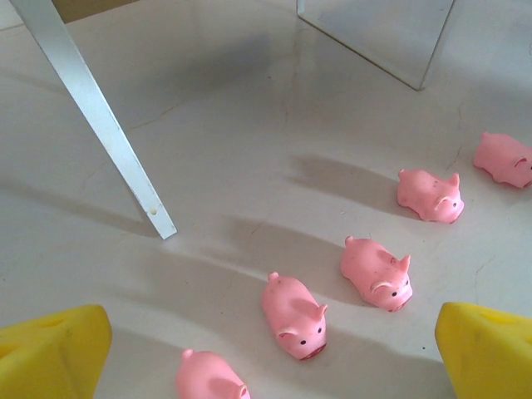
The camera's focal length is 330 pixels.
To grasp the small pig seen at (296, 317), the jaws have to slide right.
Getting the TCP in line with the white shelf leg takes 8.3cm to the left and 8.0cm up.
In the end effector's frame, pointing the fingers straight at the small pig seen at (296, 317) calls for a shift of 1.4cm to the right and 6.3cm down.
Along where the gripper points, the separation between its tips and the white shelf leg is 6.4cm.
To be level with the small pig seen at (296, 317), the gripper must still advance 6.2cm.
